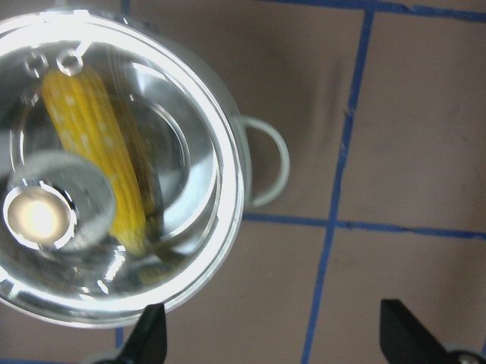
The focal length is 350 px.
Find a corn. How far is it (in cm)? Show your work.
Location: (80, 109)
Edges: (66, 76), (141, 254)
Apparent size = √((141 − 66)² + (254 − 76)²) = 193 px
Real size ≈ 16.6 cm
Depth = focal length × real size ÷ apparent size = 350 × 16.6 ÷ 193 = 30.1 cm
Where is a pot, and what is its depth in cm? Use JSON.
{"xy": [162, 117], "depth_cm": 33.9}
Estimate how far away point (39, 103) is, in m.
0.314
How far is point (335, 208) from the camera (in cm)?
41.0
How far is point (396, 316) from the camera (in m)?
0.129
